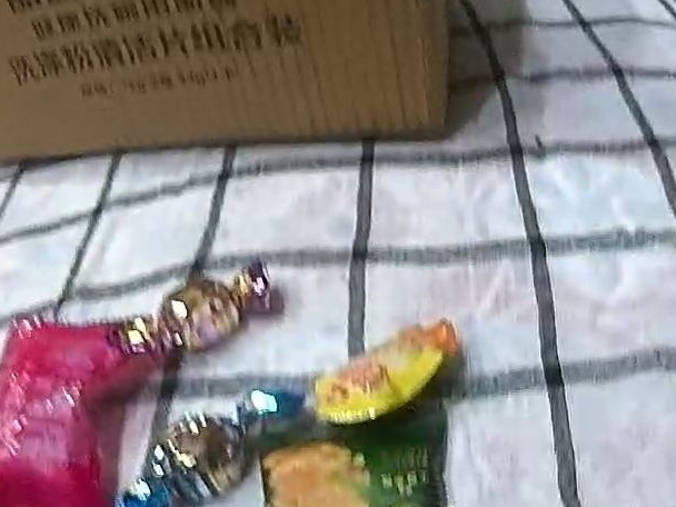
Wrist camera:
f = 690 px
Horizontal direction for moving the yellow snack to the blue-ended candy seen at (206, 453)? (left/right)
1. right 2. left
2
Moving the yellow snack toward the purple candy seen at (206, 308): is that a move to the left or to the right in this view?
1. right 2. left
2
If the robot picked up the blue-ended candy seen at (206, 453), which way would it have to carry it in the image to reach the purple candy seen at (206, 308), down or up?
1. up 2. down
1
